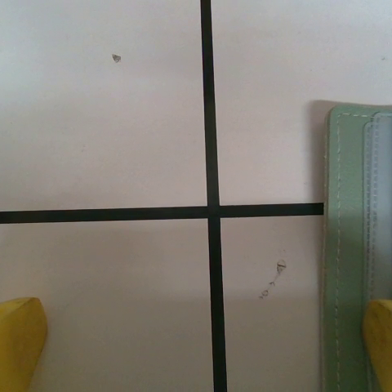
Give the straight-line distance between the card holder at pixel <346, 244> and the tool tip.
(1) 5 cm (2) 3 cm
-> 1
